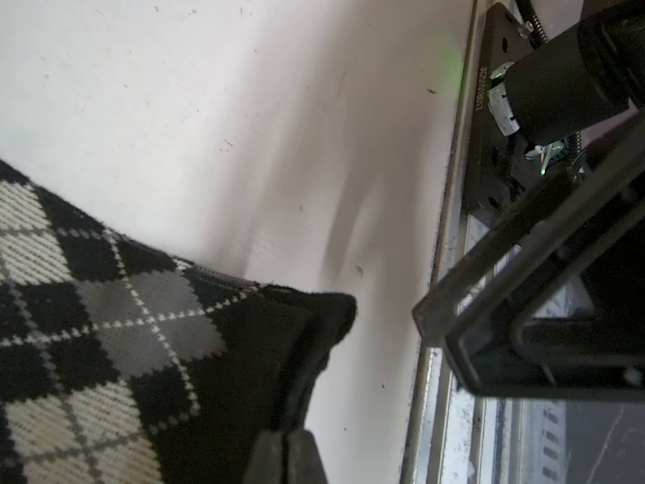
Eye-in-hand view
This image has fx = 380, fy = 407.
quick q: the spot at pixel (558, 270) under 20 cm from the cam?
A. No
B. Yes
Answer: B
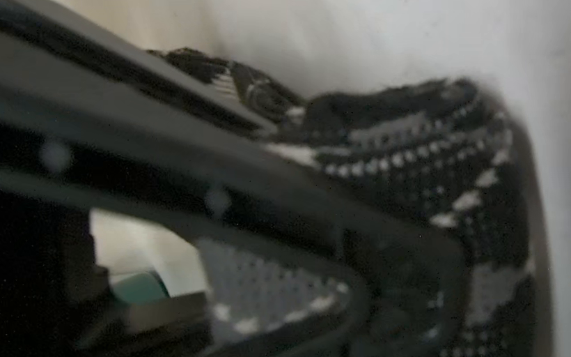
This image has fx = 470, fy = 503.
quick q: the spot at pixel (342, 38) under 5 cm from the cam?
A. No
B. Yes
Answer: A
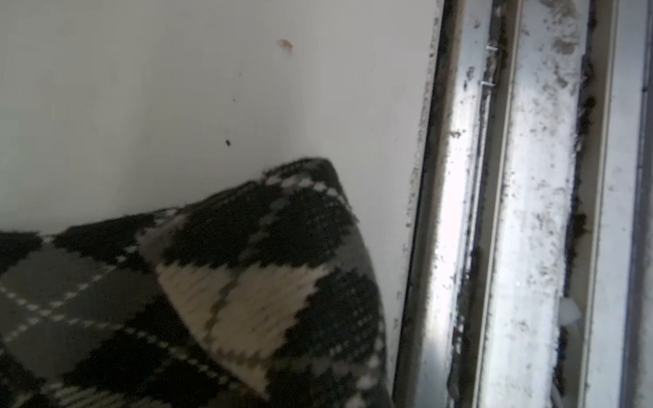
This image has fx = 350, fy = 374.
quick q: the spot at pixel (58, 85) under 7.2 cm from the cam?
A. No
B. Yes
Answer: A
